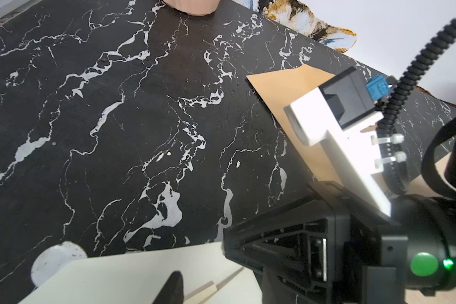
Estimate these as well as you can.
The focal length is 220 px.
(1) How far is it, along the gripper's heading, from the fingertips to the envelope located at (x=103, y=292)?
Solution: 30 mm
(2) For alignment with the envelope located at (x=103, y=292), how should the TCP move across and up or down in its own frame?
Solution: 82 mm to the left, 53 mm down
